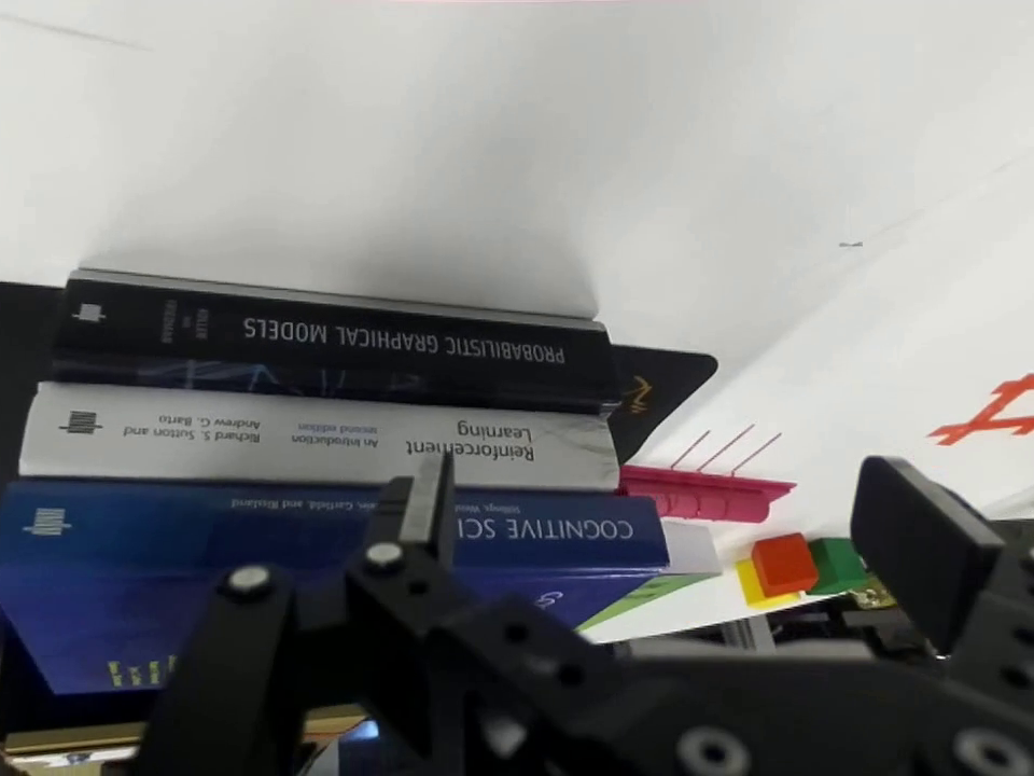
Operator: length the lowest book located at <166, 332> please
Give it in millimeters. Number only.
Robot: 236
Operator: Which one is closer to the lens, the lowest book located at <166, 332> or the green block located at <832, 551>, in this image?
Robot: lowest book
